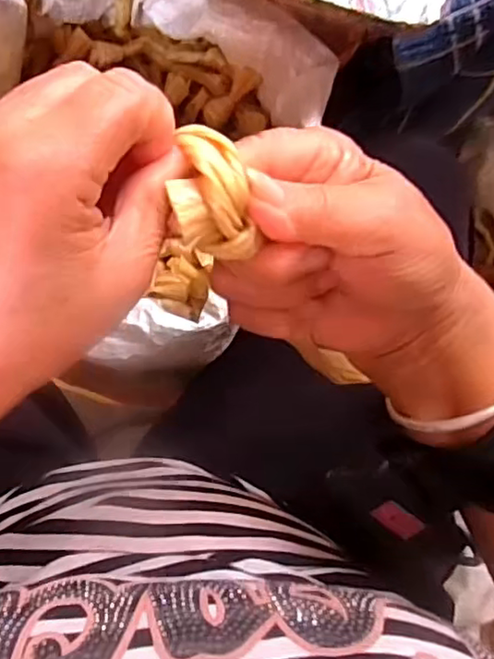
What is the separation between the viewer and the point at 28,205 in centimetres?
15.3

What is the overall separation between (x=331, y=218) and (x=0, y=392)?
124 millimetres

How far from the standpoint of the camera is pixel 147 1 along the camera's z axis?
0.471 meters

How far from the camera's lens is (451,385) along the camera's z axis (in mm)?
277

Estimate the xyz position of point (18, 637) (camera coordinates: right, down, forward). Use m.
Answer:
(-0.074, 0.099, 0.189)

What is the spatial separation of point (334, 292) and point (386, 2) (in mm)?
215

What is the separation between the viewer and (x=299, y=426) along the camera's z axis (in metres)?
0.438

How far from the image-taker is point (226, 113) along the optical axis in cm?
48.6

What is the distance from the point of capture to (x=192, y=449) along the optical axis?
1.458ft

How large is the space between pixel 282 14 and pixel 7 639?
419 mm

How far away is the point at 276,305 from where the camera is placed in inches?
9.48

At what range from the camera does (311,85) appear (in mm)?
422

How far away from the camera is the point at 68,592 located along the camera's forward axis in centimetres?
21.5

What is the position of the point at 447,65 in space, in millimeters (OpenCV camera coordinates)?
(137, -189, 471)

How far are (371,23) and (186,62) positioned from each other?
18.1cm

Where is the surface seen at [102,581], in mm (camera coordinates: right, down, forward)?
(-55, 93, 224)

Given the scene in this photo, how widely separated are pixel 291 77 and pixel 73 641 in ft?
1.229
